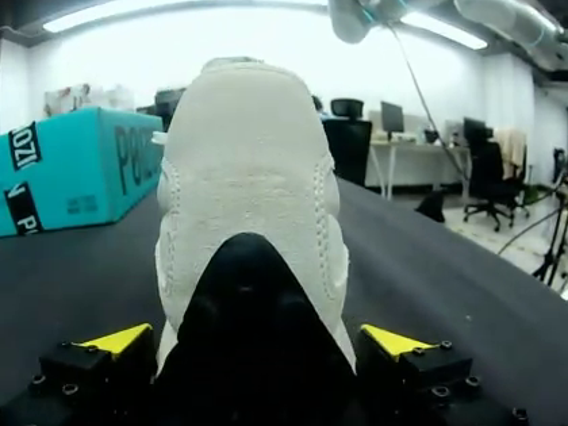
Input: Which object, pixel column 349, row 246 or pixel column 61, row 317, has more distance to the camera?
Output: My answer is pixel column 349, row 246.
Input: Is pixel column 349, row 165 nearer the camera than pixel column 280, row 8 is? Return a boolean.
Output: True
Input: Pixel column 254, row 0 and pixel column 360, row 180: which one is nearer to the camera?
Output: I'd say pixel column 360, row 180.
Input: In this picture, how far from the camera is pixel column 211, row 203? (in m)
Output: It's 0.08 m away.
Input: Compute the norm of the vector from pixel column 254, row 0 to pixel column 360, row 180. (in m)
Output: I get 2.50 m.
